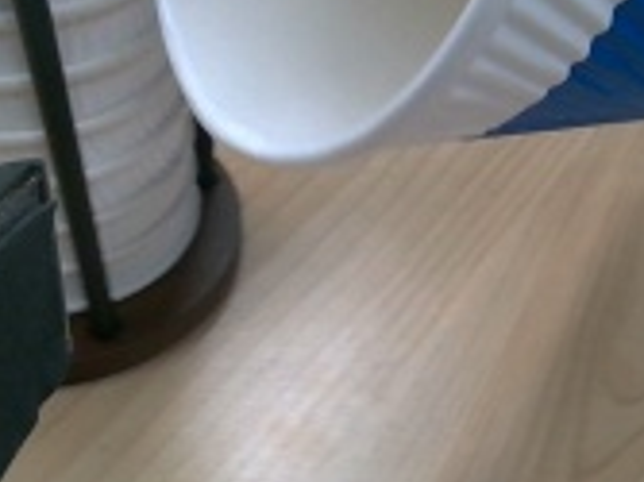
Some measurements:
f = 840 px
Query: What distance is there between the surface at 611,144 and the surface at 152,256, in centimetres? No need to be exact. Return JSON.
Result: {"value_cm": 18}
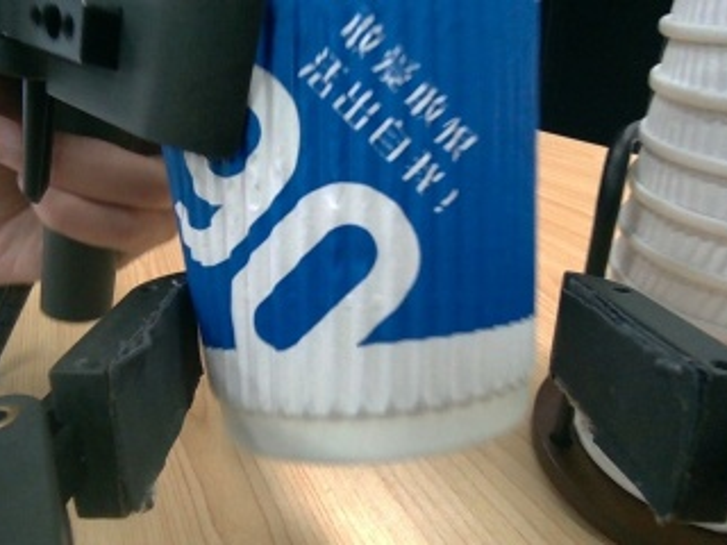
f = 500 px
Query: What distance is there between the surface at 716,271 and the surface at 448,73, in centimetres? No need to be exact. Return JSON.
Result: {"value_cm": 11}
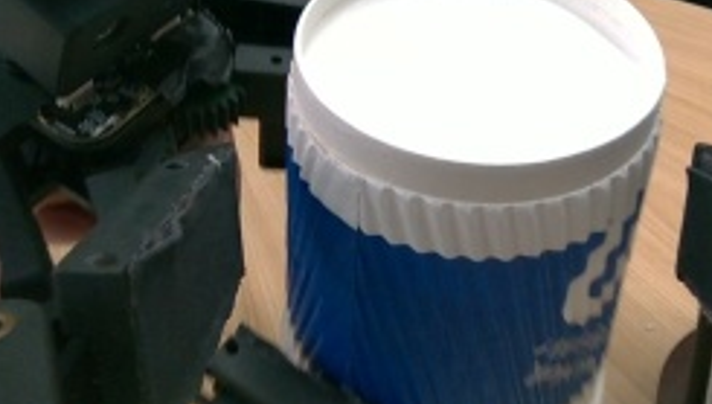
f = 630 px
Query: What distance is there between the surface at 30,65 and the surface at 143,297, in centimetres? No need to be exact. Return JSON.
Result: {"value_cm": 8}
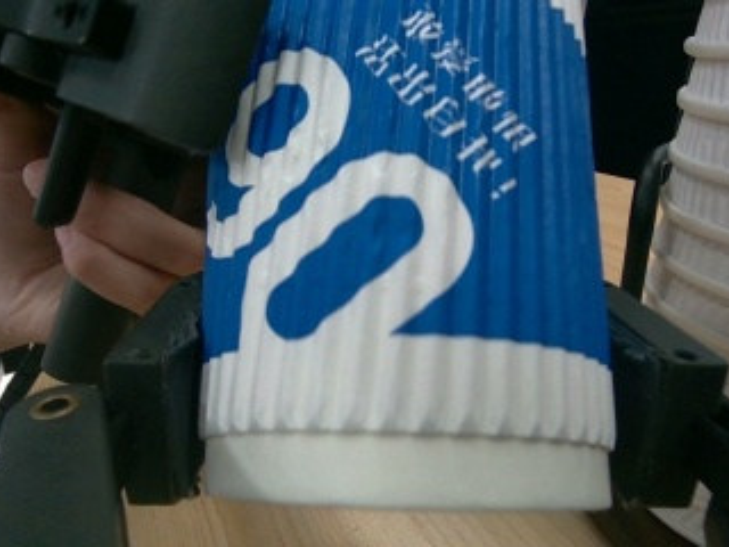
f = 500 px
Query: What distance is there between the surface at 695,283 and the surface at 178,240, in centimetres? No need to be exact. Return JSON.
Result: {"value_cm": 15}
